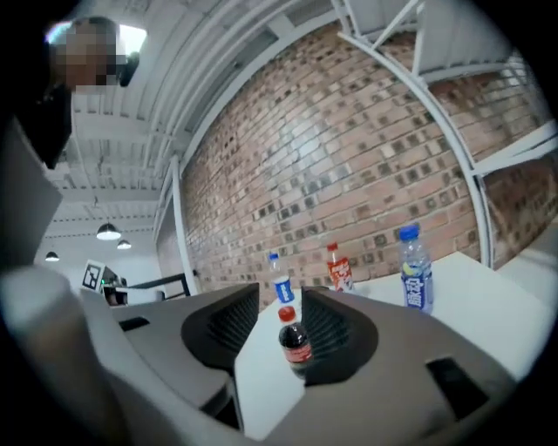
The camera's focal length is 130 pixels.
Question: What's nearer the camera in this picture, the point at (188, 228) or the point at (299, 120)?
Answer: the point at (299, 120)

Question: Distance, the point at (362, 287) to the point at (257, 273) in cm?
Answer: 62.0 centimetres

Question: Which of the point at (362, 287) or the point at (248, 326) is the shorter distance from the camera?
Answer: the point at (248, 326)

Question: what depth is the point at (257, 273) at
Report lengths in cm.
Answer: 83.4 centimetres

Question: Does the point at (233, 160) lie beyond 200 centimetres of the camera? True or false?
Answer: false

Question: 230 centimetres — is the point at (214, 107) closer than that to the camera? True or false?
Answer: true

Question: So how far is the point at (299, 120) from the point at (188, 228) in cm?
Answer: 178.6 centimetres

